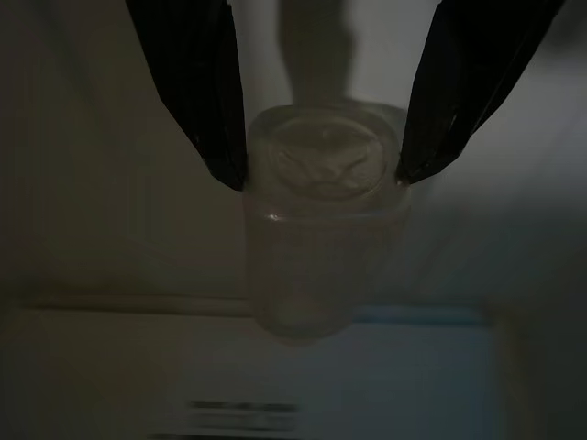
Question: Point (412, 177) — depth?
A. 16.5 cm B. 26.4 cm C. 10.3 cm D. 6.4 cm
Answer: C. 10.3 cm

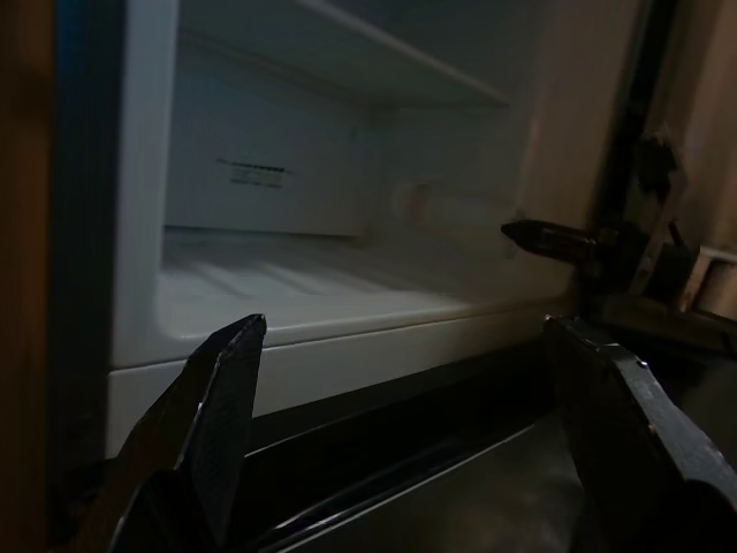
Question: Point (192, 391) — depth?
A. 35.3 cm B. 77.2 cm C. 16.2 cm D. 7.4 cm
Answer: D. 7.4 cm

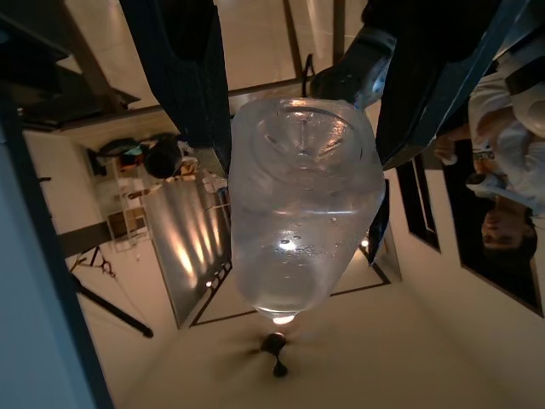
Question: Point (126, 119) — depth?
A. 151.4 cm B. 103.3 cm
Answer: B. 103.3 cm

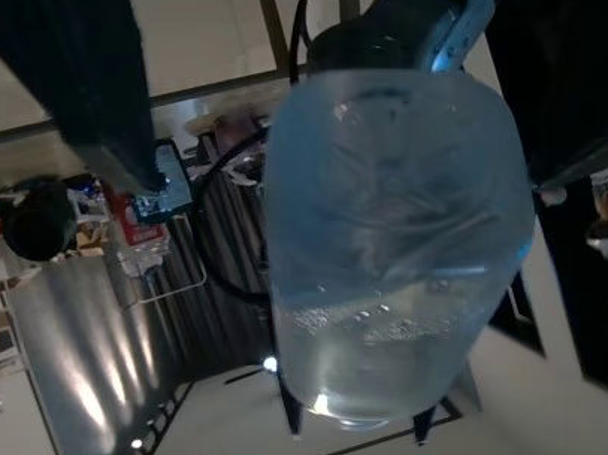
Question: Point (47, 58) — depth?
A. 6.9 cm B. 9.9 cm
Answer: A. 6.9 cm

